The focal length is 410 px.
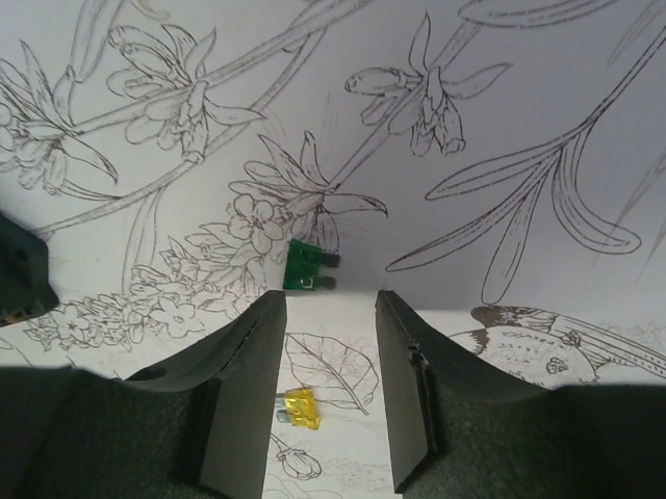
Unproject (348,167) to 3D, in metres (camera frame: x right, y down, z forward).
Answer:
(0.004, -0.027, 0.133)

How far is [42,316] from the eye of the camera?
7.01 inches

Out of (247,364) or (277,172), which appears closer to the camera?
(247,364)

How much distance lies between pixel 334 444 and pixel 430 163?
13.2 cm

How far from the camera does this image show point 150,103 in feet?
0.438

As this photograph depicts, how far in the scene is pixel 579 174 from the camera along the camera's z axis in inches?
4.91

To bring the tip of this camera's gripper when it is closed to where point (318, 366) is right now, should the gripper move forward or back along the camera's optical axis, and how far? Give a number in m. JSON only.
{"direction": "forward", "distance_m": 0.019}

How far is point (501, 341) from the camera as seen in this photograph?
0.152 metres

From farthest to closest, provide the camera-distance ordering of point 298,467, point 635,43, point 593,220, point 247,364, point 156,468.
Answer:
point 298,467 → point 593,220 → point 635,43 → point 247,364 → point 156,468

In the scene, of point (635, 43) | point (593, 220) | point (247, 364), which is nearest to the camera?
point (247, 364)

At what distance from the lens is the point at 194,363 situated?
0.080 m

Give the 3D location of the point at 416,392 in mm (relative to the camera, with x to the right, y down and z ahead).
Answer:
(15, 27, 77)

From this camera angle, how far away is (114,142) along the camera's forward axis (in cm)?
14.1

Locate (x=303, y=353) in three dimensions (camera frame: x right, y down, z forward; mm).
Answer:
(-13, 42, 167)

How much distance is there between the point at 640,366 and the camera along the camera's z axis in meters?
0.148

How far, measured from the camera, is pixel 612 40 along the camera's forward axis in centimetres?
11.0

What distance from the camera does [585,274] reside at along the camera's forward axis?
0.450 ft

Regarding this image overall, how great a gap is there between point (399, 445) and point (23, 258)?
0.155 metres

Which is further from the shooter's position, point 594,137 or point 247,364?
point 594,137

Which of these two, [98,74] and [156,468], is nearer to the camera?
[156,468]

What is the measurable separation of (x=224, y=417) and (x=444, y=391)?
0.121ft

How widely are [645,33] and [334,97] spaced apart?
0.086 metres

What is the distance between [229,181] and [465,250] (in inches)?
3.32

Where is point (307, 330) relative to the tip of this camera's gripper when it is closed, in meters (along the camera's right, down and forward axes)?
(-0.006, 0.013, 0.013)

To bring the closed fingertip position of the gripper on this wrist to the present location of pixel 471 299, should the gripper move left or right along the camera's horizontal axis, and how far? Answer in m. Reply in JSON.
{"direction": "right", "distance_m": 0.054}

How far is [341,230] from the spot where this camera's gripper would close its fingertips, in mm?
27

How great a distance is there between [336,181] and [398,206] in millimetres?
22
